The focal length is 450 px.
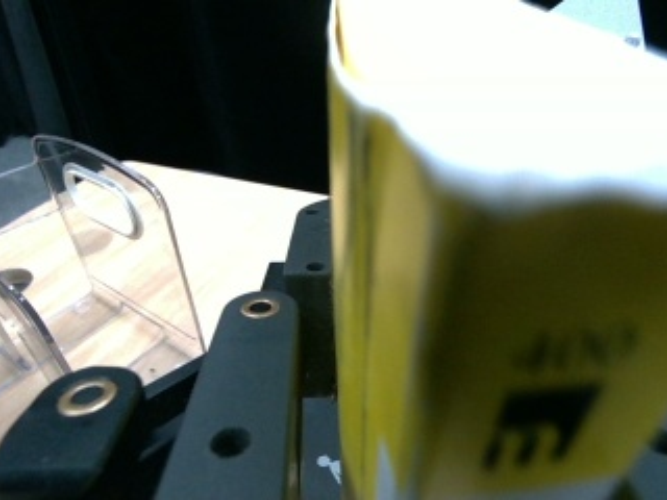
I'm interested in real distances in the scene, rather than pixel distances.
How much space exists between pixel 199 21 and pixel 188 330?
1.068 meters

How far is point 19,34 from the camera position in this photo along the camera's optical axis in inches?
47.39

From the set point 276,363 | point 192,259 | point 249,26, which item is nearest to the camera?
point 276,363

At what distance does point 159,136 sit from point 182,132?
3.81 inches

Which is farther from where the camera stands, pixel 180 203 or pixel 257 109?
pixel 257 109

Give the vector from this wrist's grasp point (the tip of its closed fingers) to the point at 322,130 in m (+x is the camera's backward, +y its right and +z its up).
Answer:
(-0.993, -0.041, 0.294)

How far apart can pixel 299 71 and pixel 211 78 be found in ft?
1.000

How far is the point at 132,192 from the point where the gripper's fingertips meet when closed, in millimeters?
208

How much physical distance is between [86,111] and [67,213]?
3.887 ft

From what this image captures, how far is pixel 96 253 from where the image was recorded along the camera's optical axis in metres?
0.345

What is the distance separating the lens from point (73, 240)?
359 mm

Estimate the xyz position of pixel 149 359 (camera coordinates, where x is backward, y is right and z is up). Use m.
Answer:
(-0.336, -0.135, -0.080)

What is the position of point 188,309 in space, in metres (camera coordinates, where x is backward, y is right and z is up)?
(-0.303, -0.095, -0.039)

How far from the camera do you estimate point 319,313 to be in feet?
0.292

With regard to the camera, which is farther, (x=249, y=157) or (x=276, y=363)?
(x=249, y=157)

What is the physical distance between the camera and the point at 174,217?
0.497 meters

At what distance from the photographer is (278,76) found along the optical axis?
1.097 metres

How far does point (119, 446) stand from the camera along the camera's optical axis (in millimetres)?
56

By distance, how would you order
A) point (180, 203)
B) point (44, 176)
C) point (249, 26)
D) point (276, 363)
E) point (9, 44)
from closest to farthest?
point (276, 363) → point (44, 176) → point (180, 203) → point (249, 26) → point (9, 44)

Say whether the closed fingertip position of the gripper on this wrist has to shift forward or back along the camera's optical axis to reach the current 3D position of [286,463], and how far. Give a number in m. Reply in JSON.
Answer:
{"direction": "back", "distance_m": 0.061}

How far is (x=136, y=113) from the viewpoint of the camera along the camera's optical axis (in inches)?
56.25

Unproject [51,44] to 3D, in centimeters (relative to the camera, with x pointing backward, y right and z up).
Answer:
(-120.8, -73.9, 53.9)

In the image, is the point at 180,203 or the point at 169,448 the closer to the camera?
the point at 169,448

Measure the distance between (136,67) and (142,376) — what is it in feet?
4.124

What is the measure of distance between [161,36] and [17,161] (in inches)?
50.12

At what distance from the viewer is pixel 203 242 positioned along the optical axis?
45.8cm

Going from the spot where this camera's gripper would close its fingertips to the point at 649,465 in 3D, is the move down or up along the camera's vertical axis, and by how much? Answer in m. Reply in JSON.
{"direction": "down", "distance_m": 0.022}
